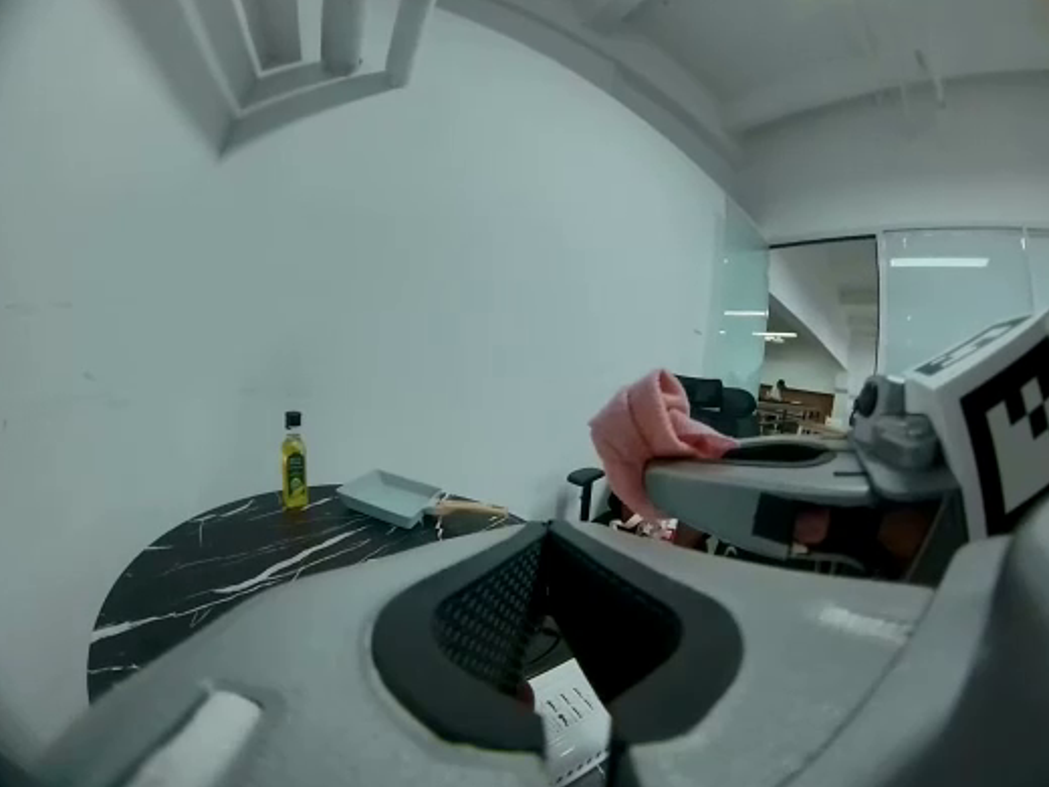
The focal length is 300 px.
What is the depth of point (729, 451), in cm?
14.0
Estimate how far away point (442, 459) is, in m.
1.02
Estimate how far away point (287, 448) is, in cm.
50.0
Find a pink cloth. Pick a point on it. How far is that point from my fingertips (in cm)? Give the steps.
Where the fingertips would meet: at (570, 511), depth ≈ 11.0 cm
Pink cloth: at (644, 426), depth ≈ 14.7 cm
Forward = object depth - fingertip depth = 14.7 - 11.0 = 3.7 cm
Right of the fingertips ≈ 4.0 cm
Down from the fingertips ≈ -2.6 cm
Distance = √(forward² + right² + down²) = √(3.7² + 4.0² + (-2.6)²) = 6.0 cm
